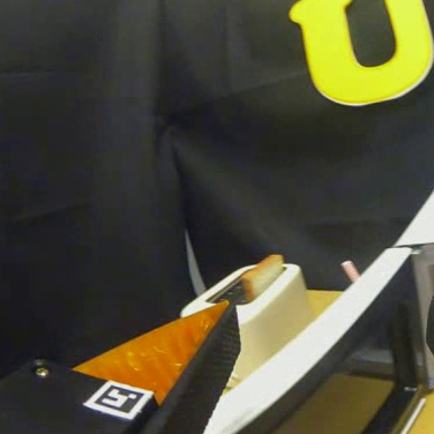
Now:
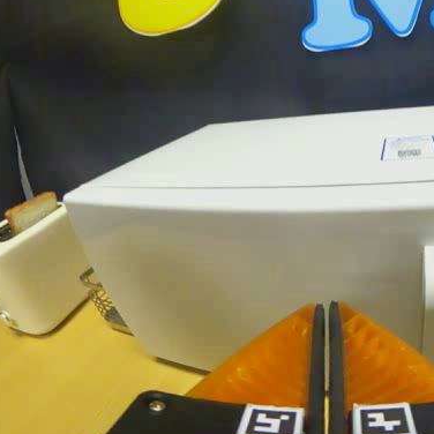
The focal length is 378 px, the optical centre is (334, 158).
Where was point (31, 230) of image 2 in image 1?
[272, 290]
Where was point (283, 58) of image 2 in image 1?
out of view
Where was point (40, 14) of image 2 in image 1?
[210, 77]
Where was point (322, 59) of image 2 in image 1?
out of view
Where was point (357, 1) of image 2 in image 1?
out of view
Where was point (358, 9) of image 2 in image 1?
out of view
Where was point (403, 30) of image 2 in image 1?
out of view
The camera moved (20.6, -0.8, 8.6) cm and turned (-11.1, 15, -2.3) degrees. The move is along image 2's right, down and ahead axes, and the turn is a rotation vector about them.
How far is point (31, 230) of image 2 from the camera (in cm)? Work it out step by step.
Match in image 1: (272, 290)
Lens distortion: too large to triangulate
Estimated depth ≈ 39.6 cm
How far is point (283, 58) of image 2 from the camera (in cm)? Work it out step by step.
Match in image 1: out of view, so can't triangulate
Estimated depth ≈ 60.5 cm
